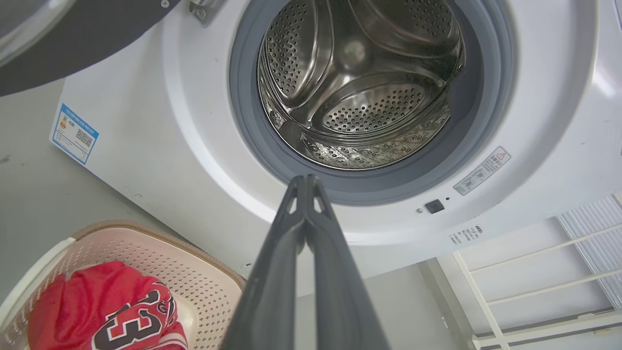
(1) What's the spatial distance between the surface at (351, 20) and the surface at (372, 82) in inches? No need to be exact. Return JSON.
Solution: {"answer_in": 6}
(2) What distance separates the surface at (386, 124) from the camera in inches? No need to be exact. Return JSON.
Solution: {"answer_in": 28}
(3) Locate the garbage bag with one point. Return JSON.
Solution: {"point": null}
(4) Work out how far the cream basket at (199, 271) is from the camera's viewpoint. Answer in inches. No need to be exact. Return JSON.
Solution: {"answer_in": 16}
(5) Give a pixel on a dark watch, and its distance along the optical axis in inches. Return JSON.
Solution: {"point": null, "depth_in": null}
